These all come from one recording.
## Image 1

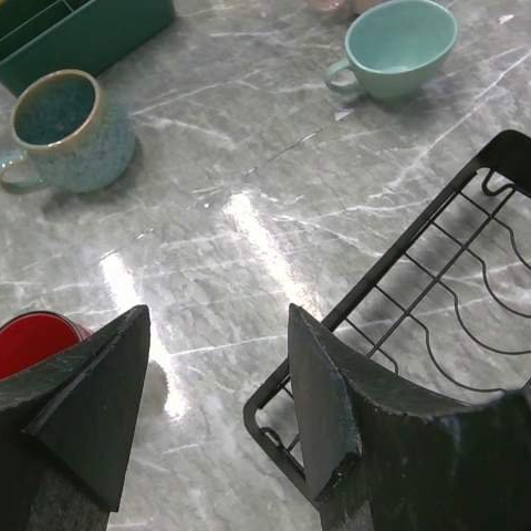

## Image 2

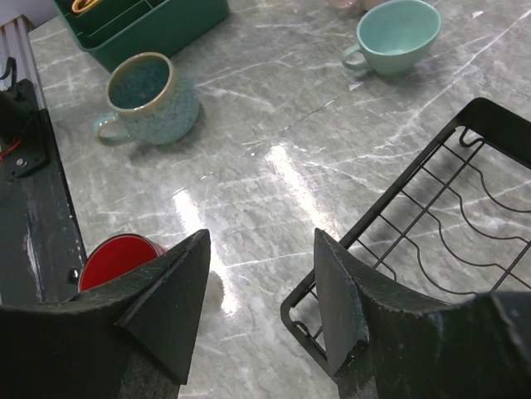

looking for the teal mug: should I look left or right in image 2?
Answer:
right
